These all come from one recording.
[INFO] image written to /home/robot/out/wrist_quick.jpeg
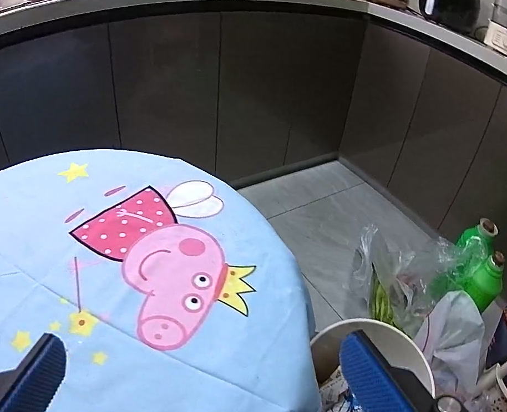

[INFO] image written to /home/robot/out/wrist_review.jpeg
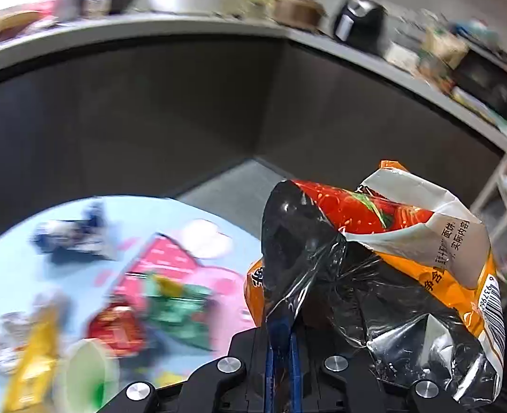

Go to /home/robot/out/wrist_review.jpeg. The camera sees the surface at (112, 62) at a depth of 686 mm.
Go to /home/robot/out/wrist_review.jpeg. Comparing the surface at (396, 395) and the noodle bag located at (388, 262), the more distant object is the noodle bag located at (388, 262).
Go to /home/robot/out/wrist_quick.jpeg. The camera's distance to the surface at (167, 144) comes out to 1066 mm.
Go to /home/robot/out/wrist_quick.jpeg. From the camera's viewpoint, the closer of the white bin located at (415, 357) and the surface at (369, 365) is the surface at (369, 365).
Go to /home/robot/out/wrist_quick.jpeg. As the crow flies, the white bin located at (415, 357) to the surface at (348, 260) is 774 mm.
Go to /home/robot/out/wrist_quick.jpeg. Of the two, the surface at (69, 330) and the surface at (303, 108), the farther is the surface at (303, 108).
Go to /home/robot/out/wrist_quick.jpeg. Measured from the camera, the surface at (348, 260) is 1166 mm away.
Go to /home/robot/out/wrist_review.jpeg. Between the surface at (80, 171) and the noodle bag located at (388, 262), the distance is 929 mm.
